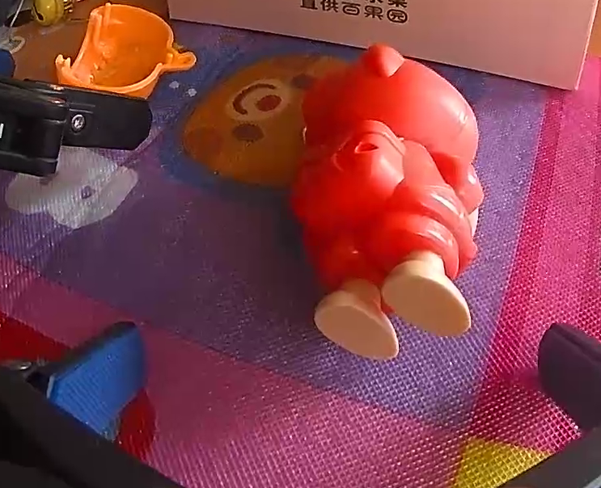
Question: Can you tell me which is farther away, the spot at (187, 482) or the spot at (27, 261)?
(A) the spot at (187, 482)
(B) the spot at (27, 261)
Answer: B

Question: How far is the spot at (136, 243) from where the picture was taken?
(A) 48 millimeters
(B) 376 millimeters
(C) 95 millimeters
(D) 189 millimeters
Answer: D

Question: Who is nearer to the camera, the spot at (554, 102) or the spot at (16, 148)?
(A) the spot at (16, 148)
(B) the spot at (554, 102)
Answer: A

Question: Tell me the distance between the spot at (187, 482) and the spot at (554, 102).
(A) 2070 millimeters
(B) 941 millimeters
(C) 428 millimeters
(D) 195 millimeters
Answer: D

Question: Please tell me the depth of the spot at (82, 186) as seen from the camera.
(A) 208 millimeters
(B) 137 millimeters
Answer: A

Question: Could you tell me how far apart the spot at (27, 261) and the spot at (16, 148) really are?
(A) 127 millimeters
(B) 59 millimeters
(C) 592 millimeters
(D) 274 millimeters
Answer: B

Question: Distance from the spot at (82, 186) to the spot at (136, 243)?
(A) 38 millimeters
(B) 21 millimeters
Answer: A

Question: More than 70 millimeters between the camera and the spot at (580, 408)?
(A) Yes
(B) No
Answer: A

